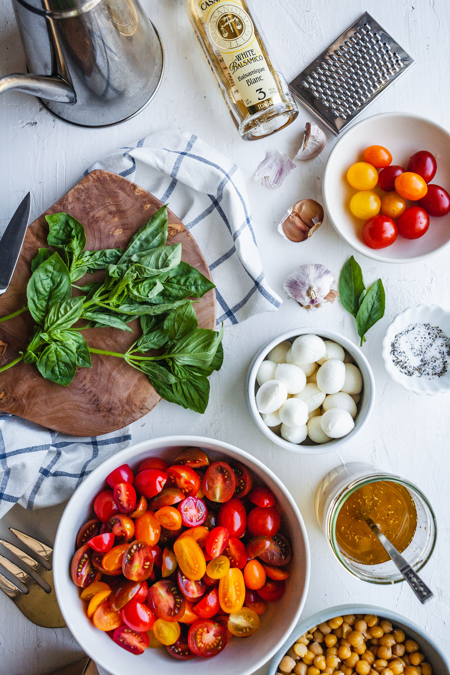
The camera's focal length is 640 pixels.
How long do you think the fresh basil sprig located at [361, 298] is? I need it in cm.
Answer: Somewhere around 7.8 centimeters.
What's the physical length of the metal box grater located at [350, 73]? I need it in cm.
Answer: My estimate is 10.3 centimeters.
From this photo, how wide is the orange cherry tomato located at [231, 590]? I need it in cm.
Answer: I'd estimate 2.2 centimeters.
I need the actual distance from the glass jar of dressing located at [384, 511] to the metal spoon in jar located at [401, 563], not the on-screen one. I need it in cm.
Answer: Looks like 5.3 centimeters.
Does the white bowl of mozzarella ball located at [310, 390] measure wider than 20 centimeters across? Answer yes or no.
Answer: No.
